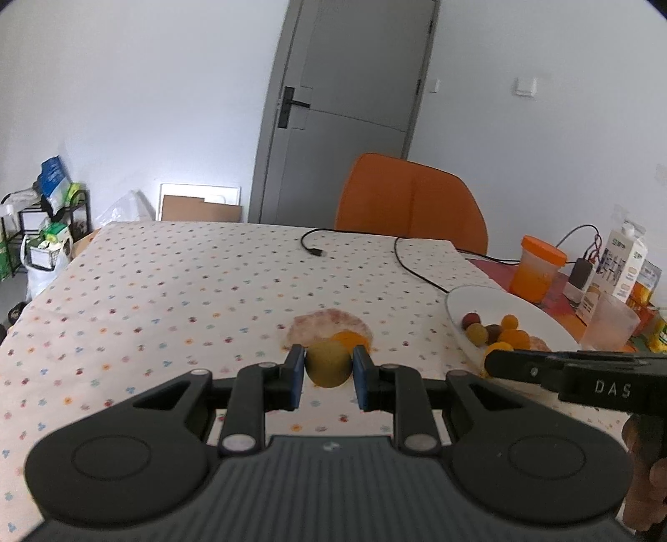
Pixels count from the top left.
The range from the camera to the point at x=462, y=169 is 131 cm.
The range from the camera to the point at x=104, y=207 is 139 cm.
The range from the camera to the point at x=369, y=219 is 76 cm.
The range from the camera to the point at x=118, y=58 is 103 cm.
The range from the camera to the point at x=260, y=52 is 127 cm.
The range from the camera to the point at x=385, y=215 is 79 cm.
